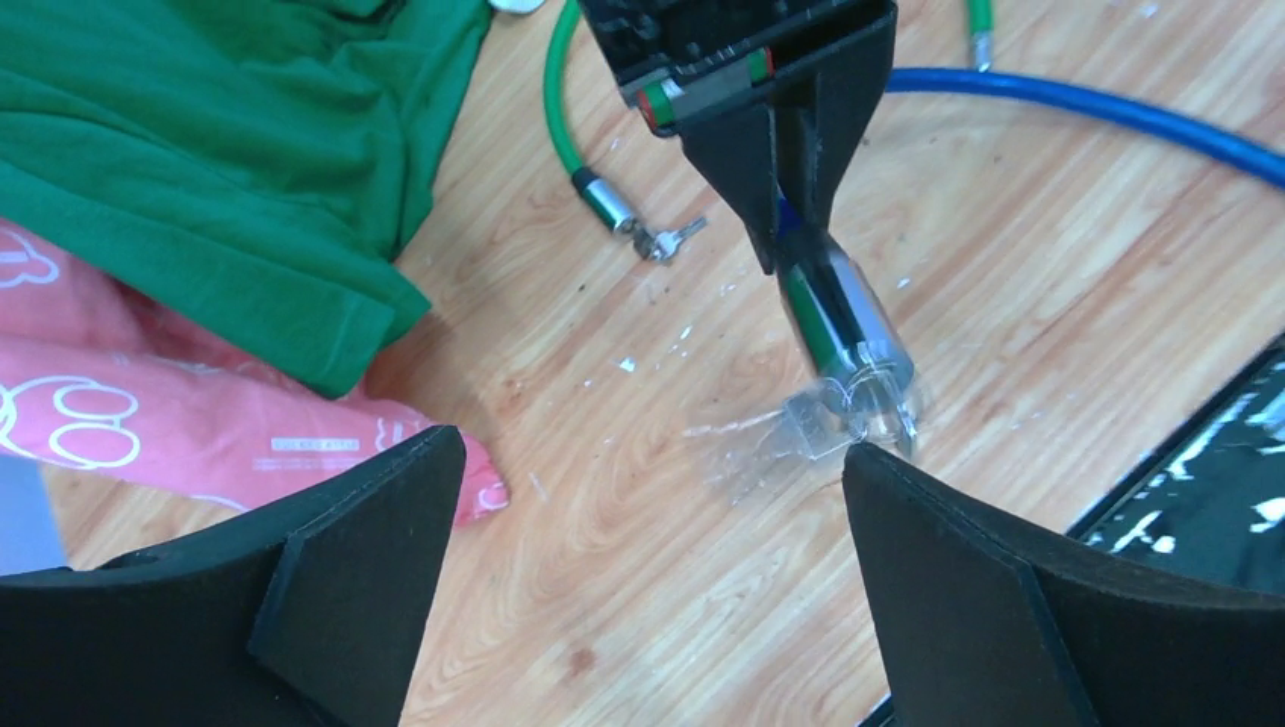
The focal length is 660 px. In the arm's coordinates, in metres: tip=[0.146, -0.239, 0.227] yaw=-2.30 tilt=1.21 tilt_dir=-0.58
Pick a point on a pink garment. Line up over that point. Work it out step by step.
Pink garment: pixel (140, 402)
Going straight down, the gripper lands at: (811, 525)
Gap right in the image ≈ -0.228 m
Gap up in the image ≈ 0.035 m
Image right, in the arm's axes = (cos(yaw), sin(yaw)) = (cos(-2.30), sin(-2.30)) = (-0.666, -0.746)
Image up, in the arm's axes = (-sin(yaw), cos(yaw)) = (0.746, -0.666)
Move = gap right * image right + gap up * image up = -0.228 * (-0.666, -0.746) + 0.035 * (0.746, -0.666) = (0.178, 0.147) m
Target = tip + move = (0.146, -0.239) + (0.178, 0.147) = (0.324, -0.092) m
Distance to move = sqrt(0.178^2 + 0.147^2) = 0.231 m
Lined up before the move (within 0.02 m)? 0.231 >= 0.02, so no
